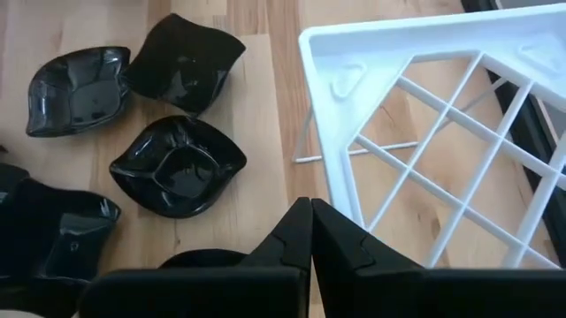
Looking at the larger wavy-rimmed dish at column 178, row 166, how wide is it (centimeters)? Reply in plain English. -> The width of the larger wavy-rimmed dish at column 178, row 166 is 8.7 centimeters.
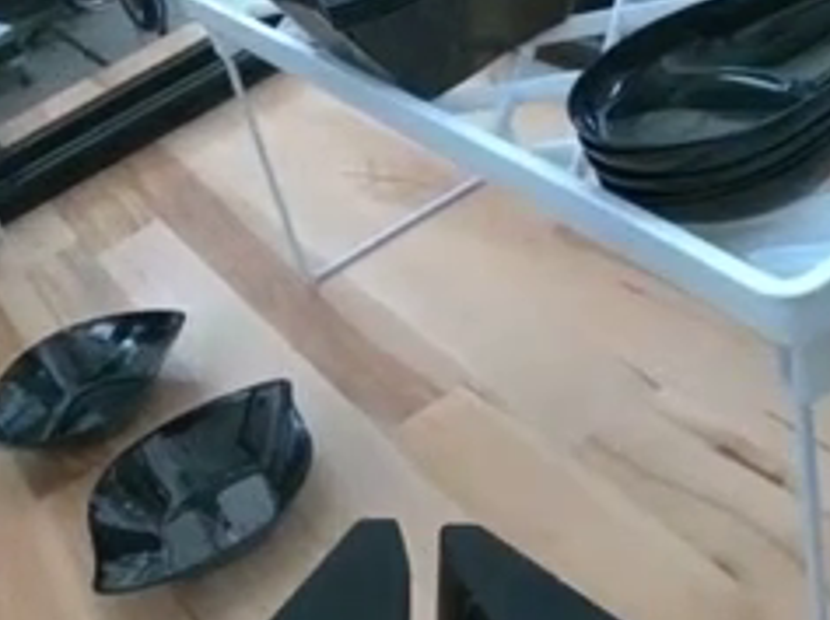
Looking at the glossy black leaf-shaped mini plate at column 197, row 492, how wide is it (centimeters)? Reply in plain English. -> The width of the glossy black leaf-shaped mini plate at column 197, row 492 is 8.8 centimeters.
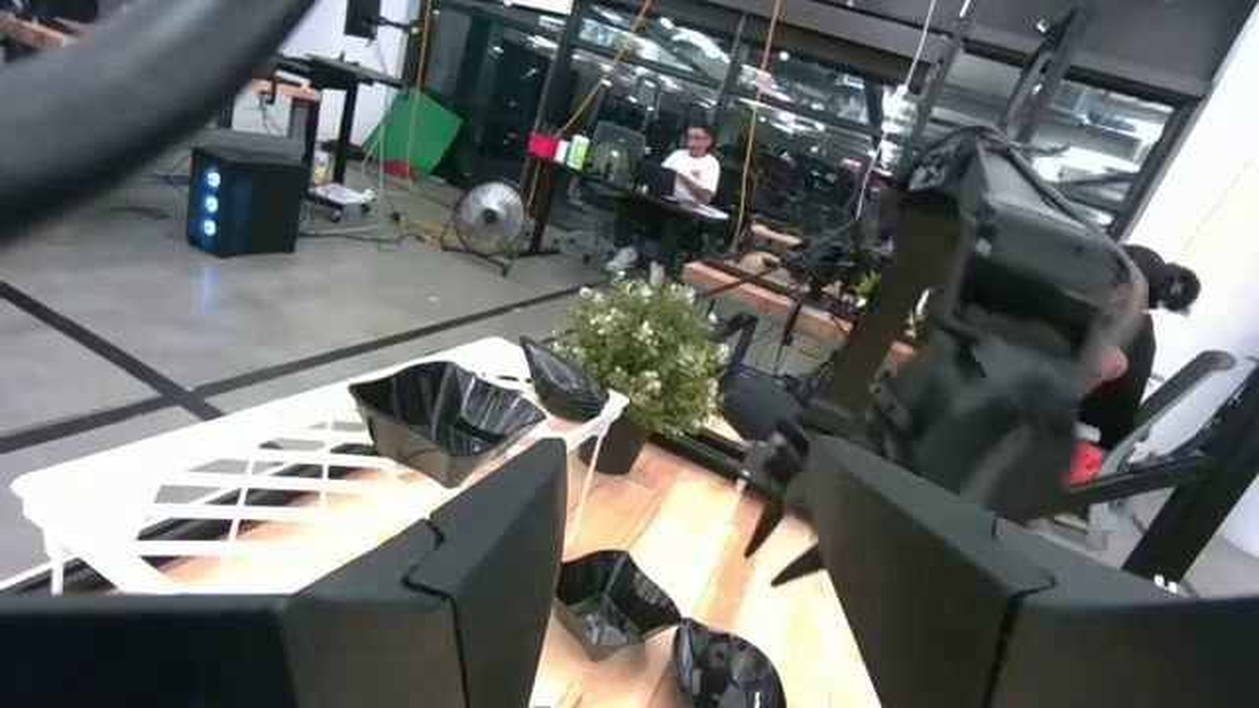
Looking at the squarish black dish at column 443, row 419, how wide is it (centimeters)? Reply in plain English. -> The width of the squarish black dish at column 443, row 419 is 8.7 centimeters.
